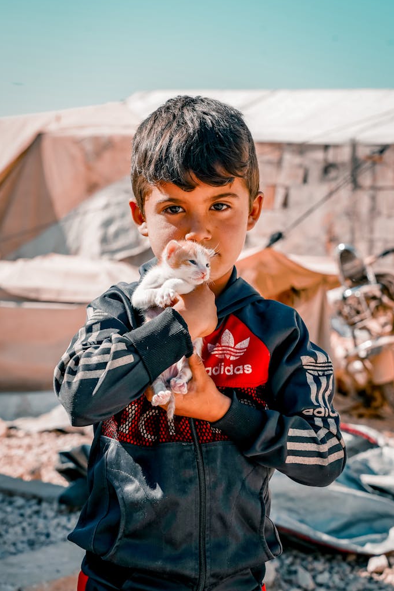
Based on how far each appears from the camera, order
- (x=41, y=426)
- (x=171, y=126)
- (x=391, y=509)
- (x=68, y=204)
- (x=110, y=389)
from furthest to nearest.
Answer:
1. (x=68, y=204)
2. (x=41, y=426)
3. (x=391, y=509)
4. (x=171, y=126)
5. (x=110, y=389)

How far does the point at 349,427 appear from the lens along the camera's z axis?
15.0 ft

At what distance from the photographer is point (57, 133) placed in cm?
649

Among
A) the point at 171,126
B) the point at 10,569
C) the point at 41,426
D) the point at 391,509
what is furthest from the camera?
the point at 41,426

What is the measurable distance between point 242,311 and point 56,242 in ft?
16.3

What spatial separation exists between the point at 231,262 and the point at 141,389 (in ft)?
1.41

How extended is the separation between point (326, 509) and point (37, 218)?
4165 mm

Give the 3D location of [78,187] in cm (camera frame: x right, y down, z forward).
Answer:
(-123, -113, 641)

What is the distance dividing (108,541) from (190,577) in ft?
0.66

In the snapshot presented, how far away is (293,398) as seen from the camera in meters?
1.48

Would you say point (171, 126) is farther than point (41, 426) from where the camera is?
No

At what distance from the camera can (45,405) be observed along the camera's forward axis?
18.5 ft

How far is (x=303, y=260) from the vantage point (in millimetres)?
7129

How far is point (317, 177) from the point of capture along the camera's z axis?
745 cm

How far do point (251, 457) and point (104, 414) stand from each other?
0.39m

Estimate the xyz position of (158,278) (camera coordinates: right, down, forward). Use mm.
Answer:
(-97, -43, 1550)

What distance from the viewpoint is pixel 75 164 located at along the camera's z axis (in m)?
6.46

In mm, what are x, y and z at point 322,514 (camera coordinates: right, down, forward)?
(729, 1273, 3589)

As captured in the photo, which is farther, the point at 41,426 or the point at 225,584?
the point at 41,426

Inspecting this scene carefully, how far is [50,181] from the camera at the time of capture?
20.9 feet

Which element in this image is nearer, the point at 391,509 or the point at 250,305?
the point at 250,305

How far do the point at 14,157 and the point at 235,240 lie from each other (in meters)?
5.35

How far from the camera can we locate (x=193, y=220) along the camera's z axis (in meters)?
1.46
